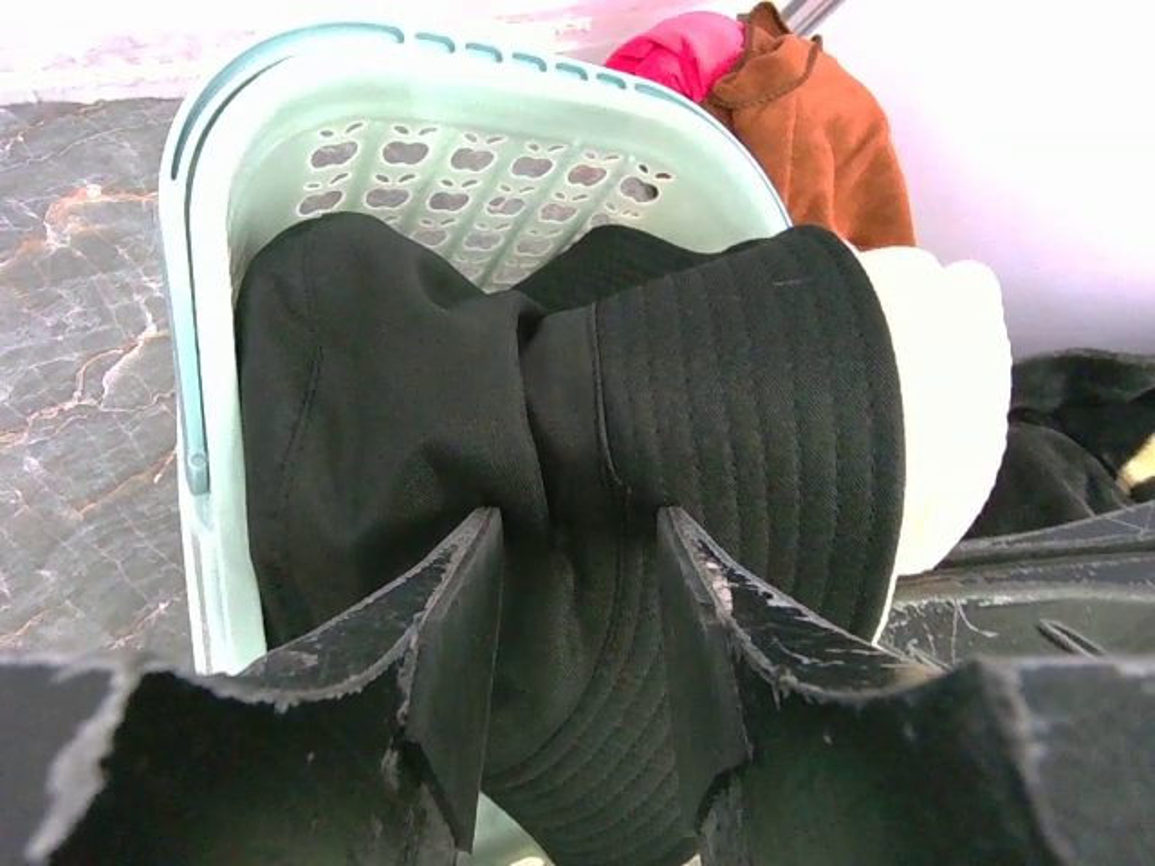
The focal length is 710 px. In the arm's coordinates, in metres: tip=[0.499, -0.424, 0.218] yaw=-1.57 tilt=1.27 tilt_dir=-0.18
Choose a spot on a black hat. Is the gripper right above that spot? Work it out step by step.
Black hat: at (757, 388)
Going straight down, the gripper lands at: (577, 522)
Offset right in the picture ≈ 0.025 m
Offset up in the picture ≈ 0.024 m
Picture right, in the arm's axes = (cos(yaw), sin(yaw)) = (cos(-1.57), sin(-1.57)) = (0.001, -1.000)
Picture up, in the arm's axes = (-sin(yaw), cos(yaw)) = (1.000, 0.001)
Move = offset right × picture right + offset up × picture up = 0.025 × (0.001, -1.000) + 0.024 × (1.000, 0.001) = (0.024, -0.025) m
Target = tip + move = (0.499, -0.424) + (0.024, -0.025) = (0.523, -0.449) m
Distance to move = √(0.024² + (-0.025)²) = 0.035 m
Lined up (within 0.02 m)? 0.035 ≥ 0.02, so no
